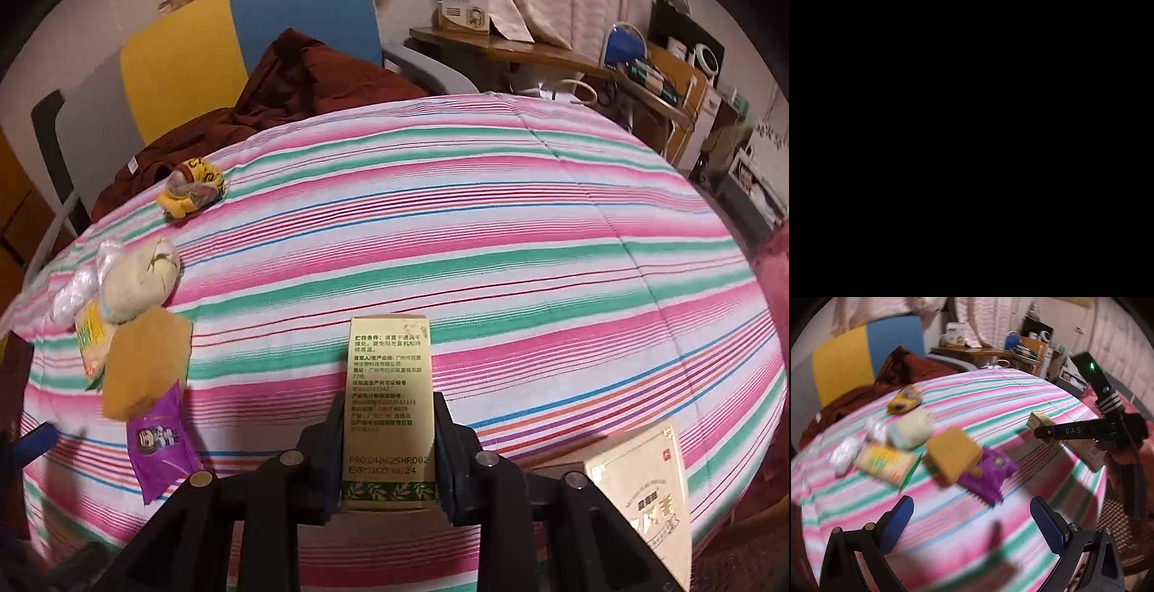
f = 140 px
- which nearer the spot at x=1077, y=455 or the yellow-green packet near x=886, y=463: the yellow-green packet near x=886, y=463
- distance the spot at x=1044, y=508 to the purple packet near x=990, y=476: 74 mm
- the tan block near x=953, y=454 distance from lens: 163 mm
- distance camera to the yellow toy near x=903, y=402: 242 mm
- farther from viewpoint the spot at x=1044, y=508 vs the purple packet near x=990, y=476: the purple packet near x=990, y=476
